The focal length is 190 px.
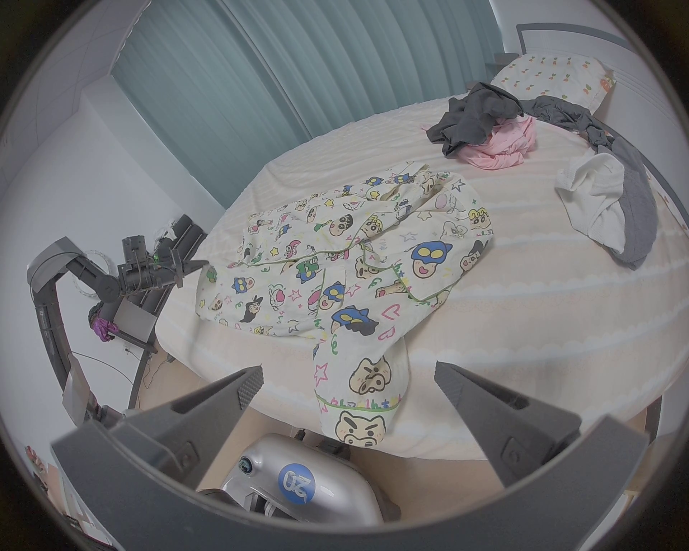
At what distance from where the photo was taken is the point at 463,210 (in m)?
0.25

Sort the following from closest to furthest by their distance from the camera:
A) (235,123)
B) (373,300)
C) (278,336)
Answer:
(373,300)
(278,336)
(235,123)

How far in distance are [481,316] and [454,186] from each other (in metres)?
0.21

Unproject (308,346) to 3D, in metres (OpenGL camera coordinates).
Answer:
(-0.051, -0.099, -0.250)

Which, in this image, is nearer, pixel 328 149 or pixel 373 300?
pixel 373 300

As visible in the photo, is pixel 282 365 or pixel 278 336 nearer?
pixel 282 365

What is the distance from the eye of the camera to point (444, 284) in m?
0.21

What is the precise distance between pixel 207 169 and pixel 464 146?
252.3cm

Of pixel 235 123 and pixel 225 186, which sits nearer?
pixel 235 123

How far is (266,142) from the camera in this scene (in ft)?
4.74

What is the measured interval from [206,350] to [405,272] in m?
0.44

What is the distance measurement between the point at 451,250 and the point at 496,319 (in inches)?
3.83

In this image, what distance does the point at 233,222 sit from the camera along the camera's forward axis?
2.476ft

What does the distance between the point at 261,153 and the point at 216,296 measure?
1794 mm

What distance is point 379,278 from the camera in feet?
0.81

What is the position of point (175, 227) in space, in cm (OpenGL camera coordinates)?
(-196.7, 56.7, -165.7)

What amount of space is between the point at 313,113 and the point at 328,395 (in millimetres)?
1787

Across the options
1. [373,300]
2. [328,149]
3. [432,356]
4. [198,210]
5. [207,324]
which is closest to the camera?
[432,356]

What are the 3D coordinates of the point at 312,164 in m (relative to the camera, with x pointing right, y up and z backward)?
(-0.138, 0.483, -0.728)

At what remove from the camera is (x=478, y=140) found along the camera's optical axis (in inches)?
10.45

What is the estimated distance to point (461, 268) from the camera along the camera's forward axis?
213 millimetres

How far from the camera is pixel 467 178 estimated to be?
0.30 m

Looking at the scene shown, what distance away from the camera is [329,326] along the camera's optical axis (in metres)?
0.22
